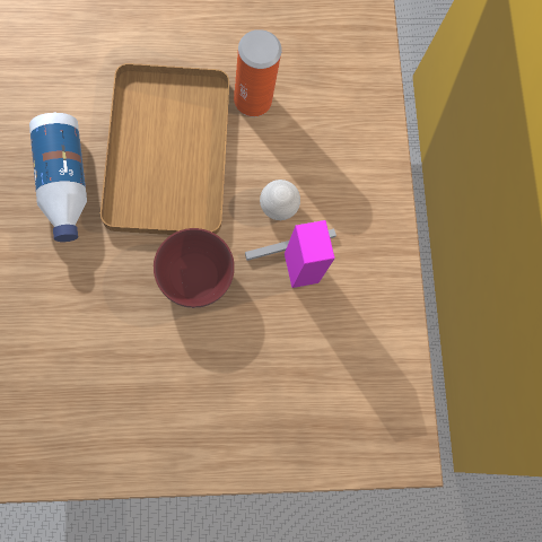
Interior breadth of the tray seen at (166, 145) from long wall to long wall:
6.0 in
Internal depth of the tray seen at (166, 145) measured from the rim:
0.7 in
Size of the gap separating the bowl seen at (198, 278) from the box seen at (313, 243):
2.8 in
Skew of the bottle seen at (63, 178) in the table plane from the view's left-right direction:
80 deg
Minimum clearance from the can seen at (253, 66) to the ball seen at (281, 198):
4.2 in
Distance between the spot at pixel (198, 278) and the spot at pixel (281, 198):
5.8 in
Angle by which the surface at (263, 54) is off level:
0 deg
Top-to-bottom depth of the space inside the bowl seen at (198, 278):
1.8 in
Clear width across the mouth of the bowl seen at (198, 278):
3.7 in
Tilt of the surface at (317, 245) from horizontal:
0 deg
